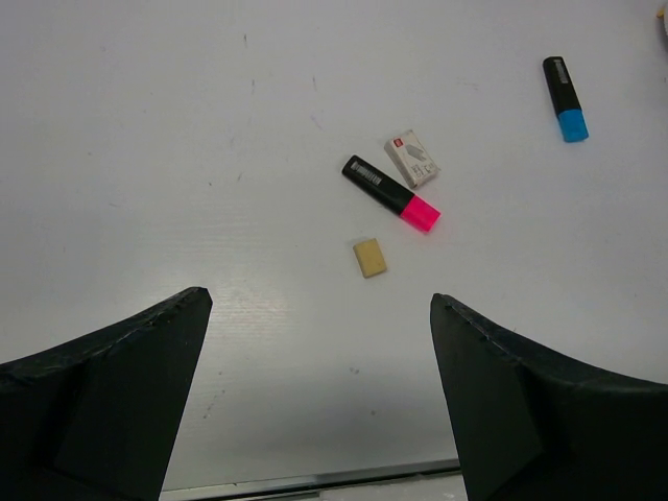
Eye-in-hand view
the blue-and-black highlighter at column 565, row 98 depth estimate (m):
0.455
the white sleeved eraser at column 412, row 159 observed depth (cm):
41.0
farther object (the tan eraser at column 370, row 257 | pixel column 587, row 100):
pixel column 587, row 100
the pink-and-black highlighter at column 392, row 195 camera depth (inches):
15.7
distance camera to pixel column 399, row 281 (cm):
39.5
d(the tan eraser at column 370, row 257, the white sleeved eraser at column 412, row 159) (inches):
4.4
